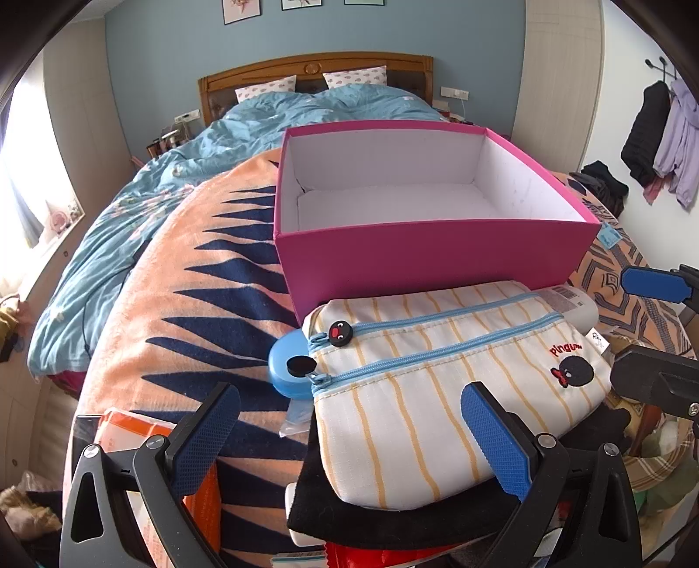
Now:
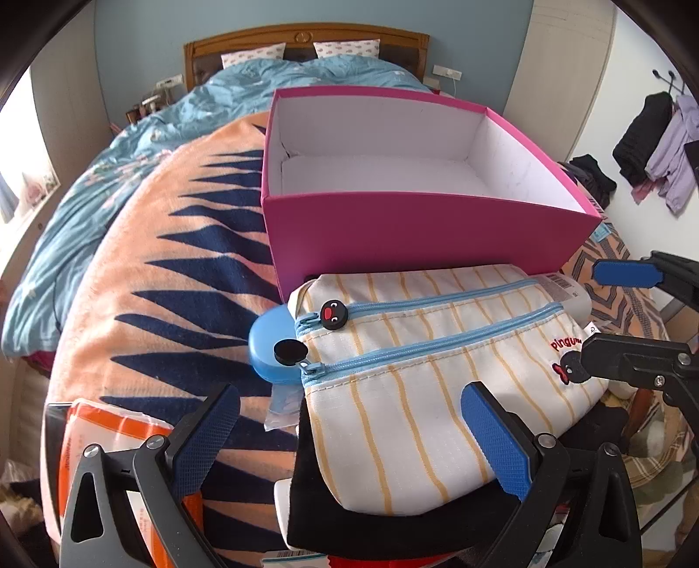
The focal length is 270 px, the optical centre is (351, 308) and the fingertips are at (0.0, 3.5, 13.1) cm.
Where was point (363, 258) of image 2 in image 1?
[370, 283]
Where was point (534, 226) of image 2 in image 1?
[532, 241]
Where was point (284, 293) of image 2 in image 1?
[300, 318]
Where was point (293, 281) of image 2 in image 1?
[308, 307]
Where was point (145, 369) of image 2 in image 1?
[174, 387]
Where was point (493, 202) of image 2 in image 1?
[495, 223]
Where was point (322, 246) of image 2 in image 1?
[331, 275]
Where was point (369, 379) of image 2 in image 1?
[368, 385]
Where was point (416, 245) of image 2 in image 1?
[418, 269]
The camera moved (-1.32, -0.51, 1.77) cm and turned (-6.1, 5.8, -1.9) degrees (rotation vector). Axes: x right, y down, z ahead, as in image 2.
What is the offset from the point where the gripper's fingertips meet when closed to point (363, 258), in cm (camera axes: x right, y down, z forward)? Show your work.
Same point in image 1: (370, 283)
Lens distortion: small
With the camera's turn undone = (370, 283) rotated by (6.1, -5.8, 1.9) degrees = (344, 254)
Disparity in x = 344 - 363 = -19 px
Pixels from centre = 344 - 351 = -7 px
Depth = (focal length · move right - pixels from centre · move ahead) / disparity = (270 · (-1.32) - (-7) · 1.77) / (-19) = (-356.4 - (-12.39)) / (-19) = -344.01 / (-19) = 18.1 cm
Right of the camera = (x - centre x) · depth / focal length = (363 - 351) · 18.1 / 270 = 0.8 cm
Down from the camera = (y - centre y) · depth / focal length = (258 - 308) · 18.1 / 270 = -3.4 cm
From the fingertips = (right, down, depth) - fingertips = (0.8, -3.4, 18.1) - (0.0, 3.5, 13.1) = (0.8, -6.9, 5.0) cm
Between the fingers? no
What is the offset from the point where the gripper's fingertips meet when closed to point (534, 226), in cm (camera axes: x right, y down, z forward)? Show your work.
Same point in image 1: (532, 241)
Lens distortion: too large to triangulate
Depth ≈ 17.0 cm
Right of the camera ≈ 14.4 cm
Down from the camera ≈ -6.5 cm
From the fingertips = (right, down, depth) - fingertips = (14.4, -6.5, 17.0) - (0.0, 3.5, 13.1) = (14.4, -10.0, 3.9) cm
Between the fingers? no
